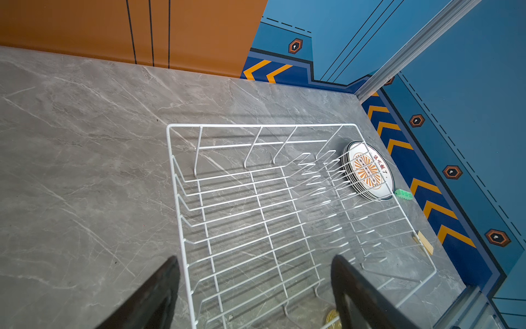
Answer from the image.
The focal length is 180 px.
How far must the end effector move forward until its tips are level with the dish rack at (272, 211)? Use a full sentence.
The dish rack lies ahead of the gripper tips, along the gripper axis, by 25.1 cm.
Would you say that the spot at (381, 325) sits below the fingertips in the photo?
Yes.
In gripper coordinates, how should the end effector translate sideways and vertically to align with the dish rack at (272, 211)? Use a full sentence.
The gripper should go 4.0 cm to the right and 18.4 cm down.
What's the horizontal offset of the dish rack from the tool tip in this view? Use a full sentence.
Measured left/right from the fingertips, the dish rack sits 4.0 cm to the right.
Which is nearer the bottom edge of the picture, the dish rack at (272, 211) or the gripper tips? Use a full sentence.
The gripper tips are nearer the bottom of the picture than the dish rack at (272, 211).
